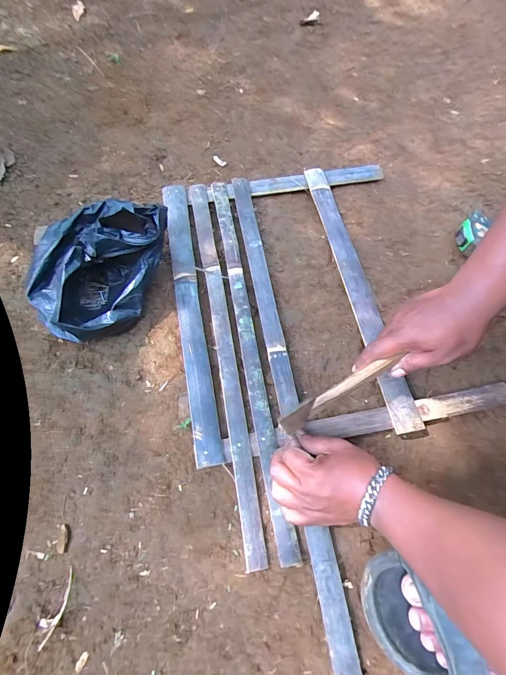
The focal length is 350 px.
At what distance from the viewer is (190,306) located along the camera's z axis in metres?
0.525

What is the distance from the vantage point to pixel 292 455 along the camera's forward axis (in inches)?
15.76

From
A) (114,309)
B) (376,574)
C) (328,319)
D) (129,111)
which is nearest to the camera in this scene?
(376,574)

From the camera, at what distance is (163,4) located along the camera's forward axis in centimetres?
91.4

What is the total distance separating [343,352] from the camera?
0.519 m

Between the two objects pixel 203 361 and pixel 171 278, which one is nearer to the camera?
pixel 203 361

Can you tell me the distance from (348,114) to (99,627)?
3.103 ft

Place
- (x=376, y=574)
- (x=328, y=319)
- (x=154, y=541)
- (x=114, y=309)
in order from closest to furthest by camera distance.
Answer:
(x=376, y=574) → (x=154, y=541) → (x=114, y=309) → (x=328, y=319)

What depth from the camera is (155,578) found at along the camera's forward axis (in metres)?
0.407

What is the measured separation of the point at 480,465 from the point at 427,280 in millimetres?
283

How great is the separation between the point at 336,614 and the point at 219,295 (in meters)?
0.414

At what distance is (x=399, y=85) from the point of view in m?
0.790

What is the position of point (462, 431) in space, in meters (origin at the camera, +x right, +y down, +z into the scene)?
(0.281, 0.127, 0.472)

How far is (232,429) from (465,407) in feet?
1.026

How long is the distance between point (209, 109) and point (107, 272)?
1.486 ft

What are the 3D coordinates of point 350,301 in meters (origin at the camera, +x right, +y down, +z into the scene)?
(0.150, -0.056, 0.544)

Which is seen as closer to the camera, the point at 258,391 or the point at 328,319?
the point at 258,391

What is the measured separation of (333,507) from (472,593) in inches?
6.38

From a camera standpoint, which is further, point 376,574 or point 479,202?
point 479,202

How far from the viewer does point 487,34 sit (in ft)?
2.843

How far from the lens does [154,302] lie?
54.4cm

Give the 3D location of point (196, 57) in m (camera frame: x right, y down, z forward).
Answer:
(-0.133, -0.657, 0.823)

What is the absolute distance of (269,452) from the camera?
44.5 cm
